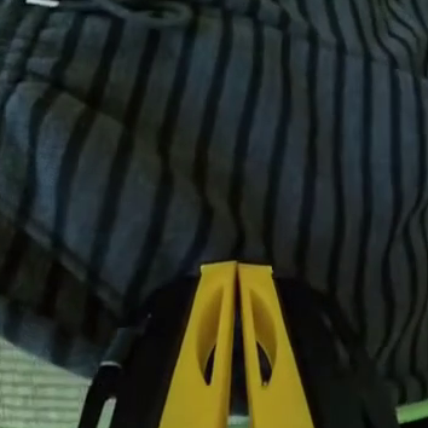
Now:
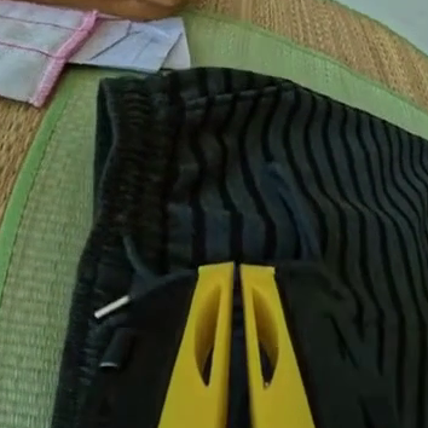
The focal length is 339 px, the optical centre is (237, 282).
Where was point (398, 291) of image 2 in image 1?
[339, 21]
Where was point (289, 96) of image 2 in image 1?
out of view
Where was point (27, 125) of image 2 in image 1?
out of view
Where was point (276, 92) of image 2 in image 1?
out of view
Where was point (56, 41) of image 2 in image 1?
out of view
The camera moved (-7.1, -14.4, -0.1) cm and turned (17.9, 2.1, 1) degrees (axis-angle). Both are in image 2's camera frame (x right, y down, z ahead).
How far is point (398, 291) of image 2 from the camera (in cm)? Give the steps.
Same point in image 1: (339, 21)
Lens distortion: too large to triangulate
Estimated depth ≈ 28.2 cm
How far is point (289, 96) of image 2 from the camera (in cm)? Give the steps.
Same point in image 1: out of view, so can't triangulate
Estimated depth ≈ 28.3 cm
